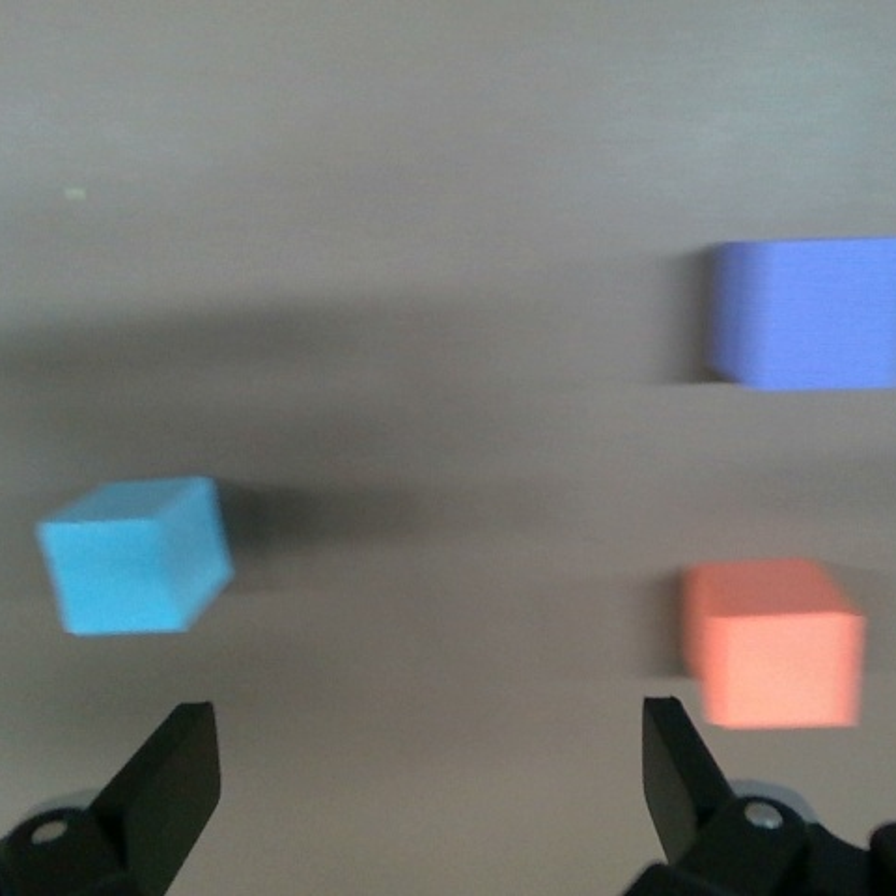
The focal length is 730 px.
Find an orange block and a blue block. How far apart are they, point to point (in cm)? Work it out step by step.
Orange block: at (770, 630), depth ~ 32.9 cm
Blue block: at (135, 551), depth ~ 33.5 cm
Gap in the image plane ~ 29.5 cm
Depth gap = 33.5 - 32.9 = 0.6 cm
Straight-line distance = sqrt(gap in the image plane**2 + depth gap**2) = sqrt(29.5**2 + 0.6**2) = 29.5 cm
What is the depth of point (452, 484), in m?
0.383
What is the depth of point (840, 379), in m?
0.291
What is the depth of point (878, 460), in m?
0.364
